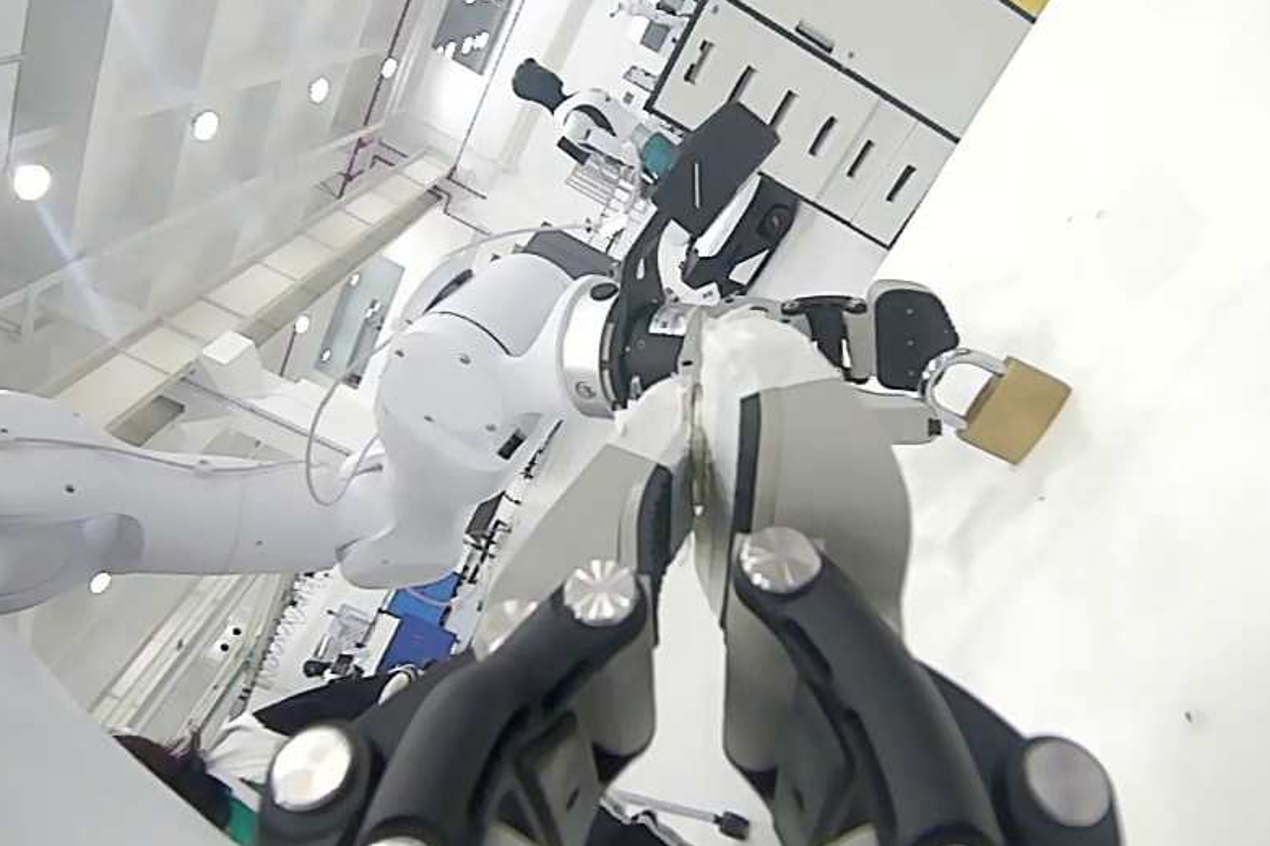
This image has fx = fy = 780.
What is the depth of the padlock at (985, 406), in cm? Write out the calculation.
Physical span ≈ 4.3 cm
Opposite edges: (968, 442), (1009, 360)
Span in the image = √((1009 − 968)² + (442 − 360)²) = 92 px
Depth = focal length × physical span ÷ span in the image = 780 × 4.3 ÷ 92 = 36.5 cm
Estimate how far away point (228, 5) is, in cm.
443.9
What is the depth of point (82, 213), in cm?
415.8
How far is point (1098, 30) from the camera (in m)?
0.461
